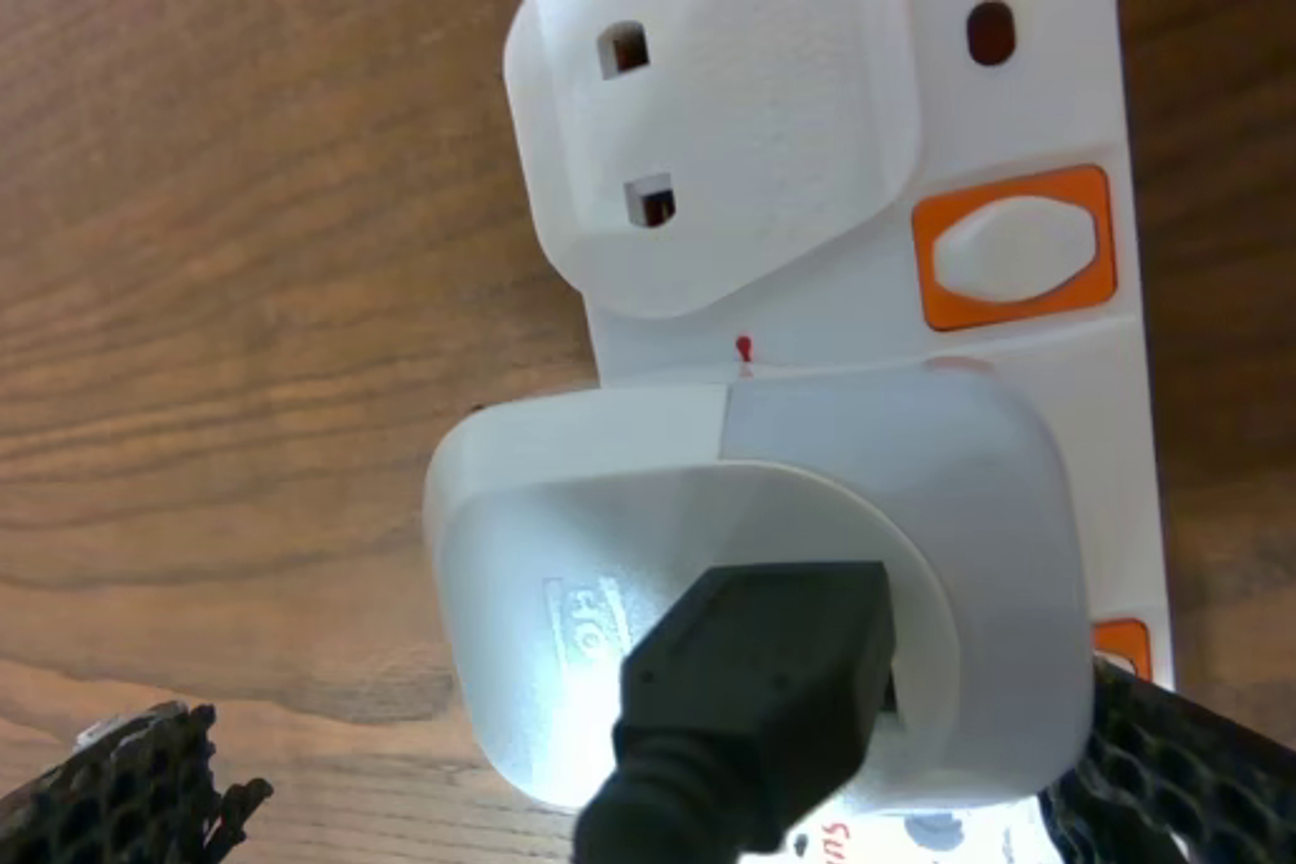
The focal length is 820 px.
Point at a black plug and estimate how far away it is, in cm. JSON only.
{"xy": [757, 669], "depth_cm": 5.3}
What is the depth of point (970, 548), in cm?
6.9
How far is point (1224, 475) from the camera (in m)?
0.107
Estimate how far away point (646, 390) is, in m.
0.082
